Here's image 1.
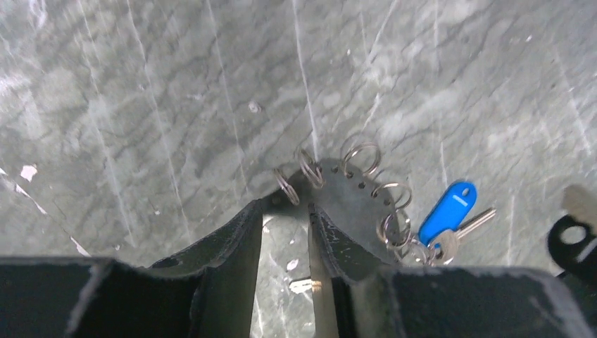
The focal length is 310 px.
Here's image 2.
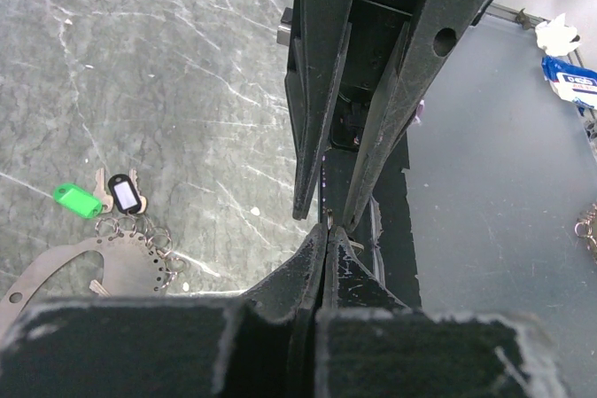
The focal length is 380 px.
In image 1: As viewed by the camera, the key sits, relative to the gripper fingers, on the right.
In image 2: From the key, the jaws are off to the right as seen in the photo.
